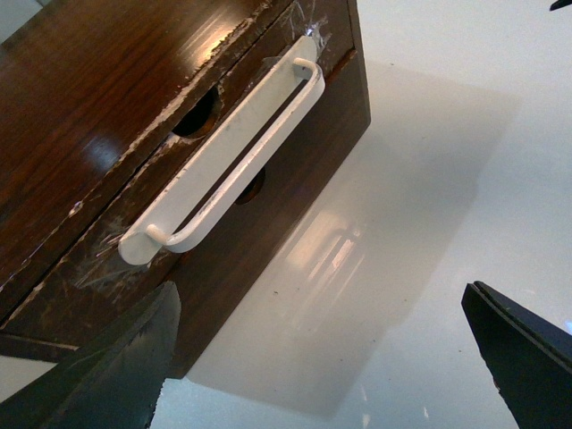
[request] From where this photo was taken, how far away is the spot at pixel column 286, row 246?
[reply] ~39 centimetres.
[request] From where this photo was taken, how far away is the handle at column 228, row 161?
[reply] ~25 centimetres.
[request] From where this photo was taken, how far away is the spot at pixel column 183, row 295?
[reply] ~28 centimetres.
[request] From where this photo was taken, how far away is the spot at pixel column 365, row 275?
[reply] ~35 centimetres.
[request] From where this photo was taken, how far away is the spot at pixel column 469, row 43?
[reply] ~46 centimetres.
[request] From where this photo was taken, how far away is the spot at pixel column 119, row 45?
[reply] ~26 centimetres.
